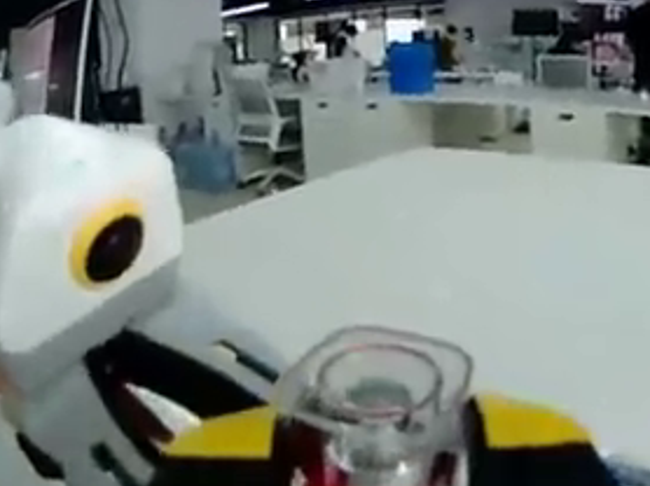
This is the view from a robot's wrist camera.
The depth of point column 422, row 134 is 292 centimeters.
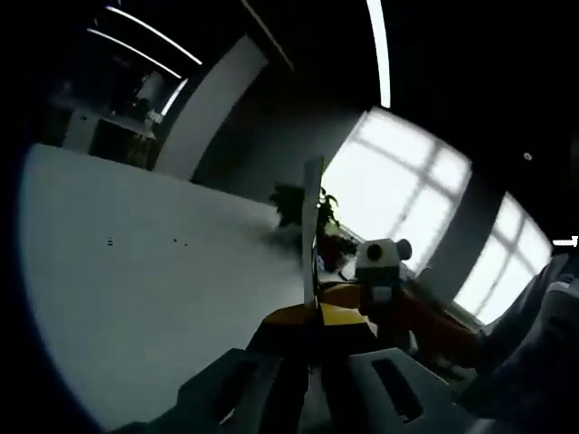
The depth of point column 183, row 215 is 56 centimeters.
